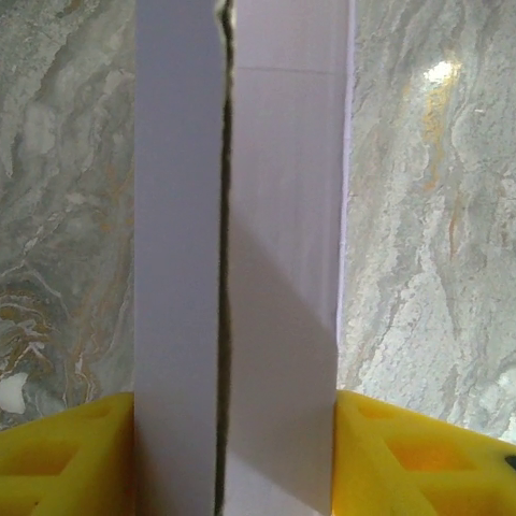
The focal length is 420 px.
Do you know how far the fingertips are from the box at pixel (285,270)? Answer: That's about 0.037 metres.
